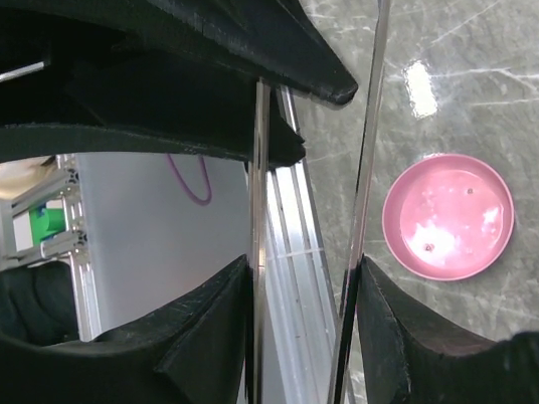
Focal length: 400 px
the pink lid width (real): 11.2 centimetres.
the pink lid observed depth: 36.2 centimetres.
